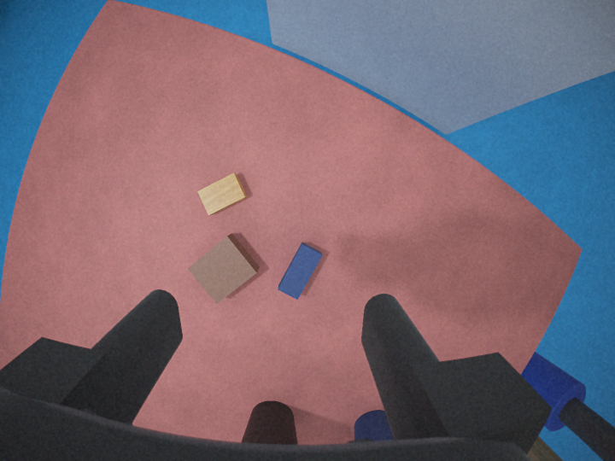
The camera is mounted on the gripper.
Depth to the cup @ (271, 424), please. 9.7 inches.
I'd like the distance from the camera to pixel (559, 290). 11.6 inches.
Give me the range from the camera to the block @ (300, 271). 10.3 inches.
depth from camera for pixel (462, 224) 11.0 inches.
